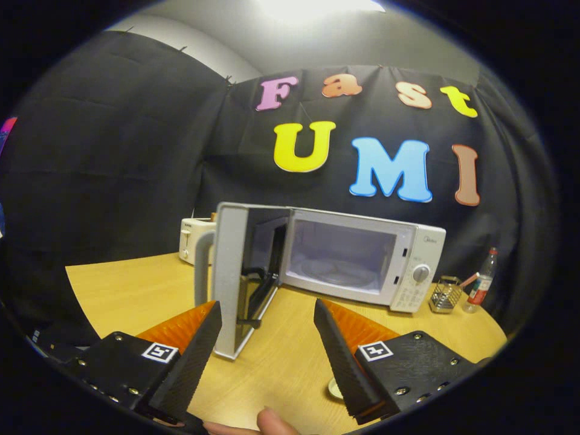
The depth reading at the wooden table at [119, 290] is 0.296 m.
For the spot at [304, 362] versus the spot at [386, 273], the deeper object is the spot at [386, 273].
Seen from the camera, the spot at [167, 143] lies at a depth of 0.795 m.
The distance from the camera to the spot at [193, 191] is 1.012 m.
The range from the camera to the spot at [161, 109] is 0.692 m.
